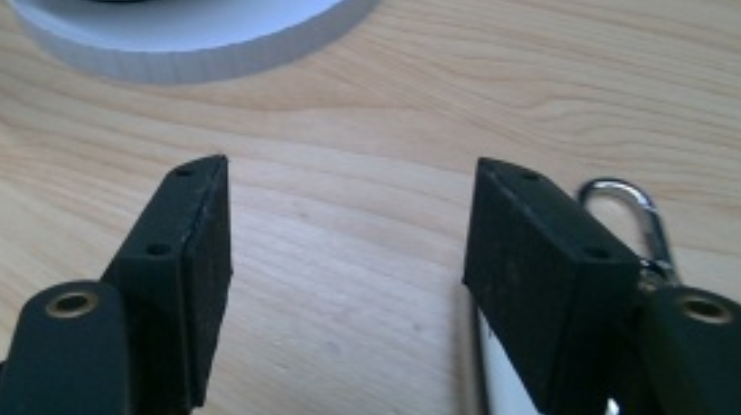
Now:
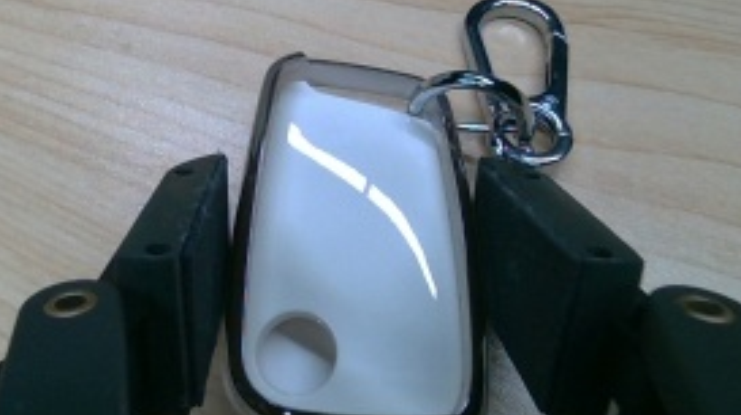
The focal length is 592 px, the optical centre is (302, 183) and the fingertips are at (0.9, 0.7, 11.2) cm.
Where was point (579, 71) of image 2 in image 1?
[665, 239]
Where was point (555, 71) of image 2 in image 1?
[658, 240]
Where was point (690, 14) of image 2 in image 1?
out of view
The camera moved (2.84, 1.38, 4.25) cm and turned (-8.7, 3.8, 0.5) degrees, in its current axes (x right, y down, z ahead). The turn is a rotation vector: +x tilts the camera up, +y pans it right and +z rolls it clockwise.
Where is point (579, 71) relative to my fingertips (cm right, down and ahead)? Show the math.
Same point in image 1: (665, 239)
Lens distortion: small
With the camera's turn undone = (665, 239) rotated by (8.7, -3.8, -0.5) degrees = (612, 146)
Shift in y = 146 - 71 = 75 px
Pixels from centre = 146 - 183 = -37 px
Depth = (focal length × move down - pixels from centre × move ahead) / shift = (592 × 1.38 - (-37) × 4.25) / 75 = (816.96 - (-157.25)) / 75 = 974.21 / 75 = 13.0 cm
Right of the camera = (x - centre x) × depth / focal length = (579 - 302) × 13.0 / 592 = 6.1 cm
Down from the camera = (y - centre y) × depth / focal length = (71 - 183) × 13.0 / 592 = -2.5 cm
Offset = (right, down, depth) - fingertips = (6.1, -2.5, 13.0) - (0.9, 0.7, 11.2) = (5.2, -3.2, 1.8) cm
Between the fingers? no
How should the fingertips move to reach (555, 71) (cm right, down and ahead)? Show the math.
Same point in image 1: (658, 240)
Lens distortion: small
With the camera's turn undone = (658, 240) rotated by (8.7, -3.8, -0.5) degrees = (606, 147)
Shift in y = 147 - 71 = 76 px
Pixels from centre = 147 - 183 = -36 px
Depth = (focal length × move down - pixels from centre × move ahead) / shift = (592 × 1.38 - (-36) × 4.25) / 76 = (816.96 - (-153)) / 76 = 969.96 / 76 = 12.8 cm
Right of the camera = (x - centre x) × depth / focal length = (555 - 302) × 12.8 / 592 = 5.5 cm
Down from the camera = (y - centre y) × depth / focal length = (71 - 183) × 12.8 / 592 = -2.4 cm
Offset = (right, down, depth) - fingertips = (5.5, -2.4, 12.8) - (0.9, 0.7, 11.2) = (4.6, -3.1, 1.6) cm
Between the fingers? no
